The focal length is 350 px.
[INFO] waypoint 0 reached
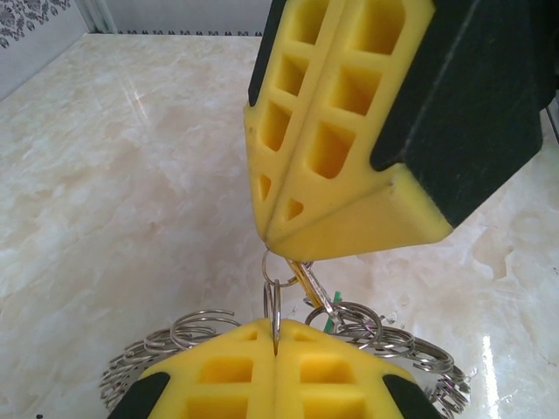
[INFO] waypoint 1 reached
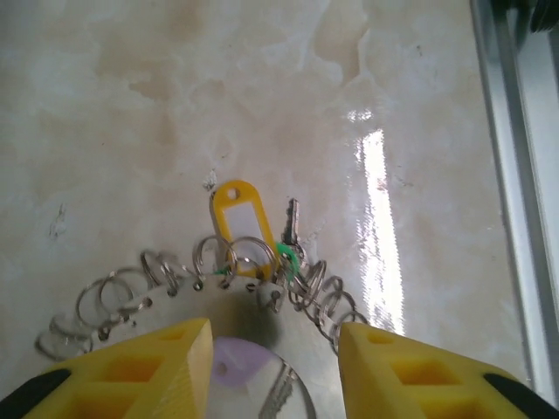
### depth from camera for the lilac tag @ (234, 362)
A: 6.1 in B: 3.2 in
A

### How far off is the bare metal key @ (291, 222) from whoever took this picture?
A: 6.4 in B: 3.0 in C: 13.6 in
A

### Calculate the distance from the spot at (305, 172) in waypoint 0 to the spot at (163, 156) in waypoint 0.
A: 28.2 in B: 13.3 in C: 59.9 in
B

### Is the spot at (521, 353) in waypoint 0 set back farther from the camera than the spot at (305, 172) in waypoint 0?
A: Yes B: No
A

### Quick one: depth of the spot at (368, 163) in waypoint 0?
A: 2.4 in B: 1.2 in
A

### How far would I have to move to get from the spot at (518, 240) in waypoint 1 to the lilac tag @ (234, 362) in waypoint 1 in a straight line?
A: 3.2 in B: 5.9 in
B

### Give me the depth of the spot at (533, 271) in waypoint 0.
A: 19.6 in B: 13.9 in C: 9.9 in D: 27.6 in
C

